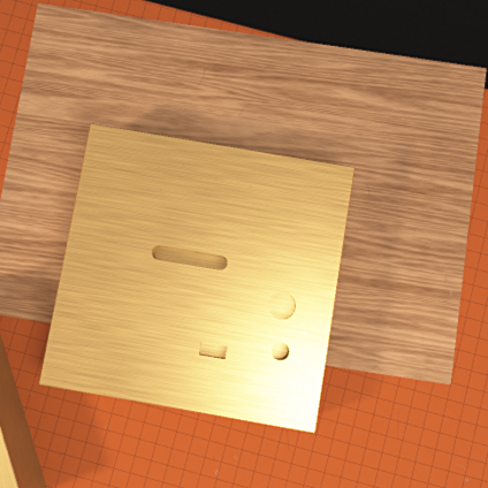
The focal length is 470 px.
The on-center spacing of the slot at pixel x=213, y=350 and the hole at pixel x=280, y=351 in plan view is 1.8 inches.
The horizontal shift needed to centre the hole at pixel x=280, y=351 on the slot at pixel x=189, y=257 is 3.5 inches.
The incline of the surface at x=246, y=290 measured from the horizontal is 0 deg.
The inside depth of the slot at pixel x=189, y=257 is 0.5 inches.
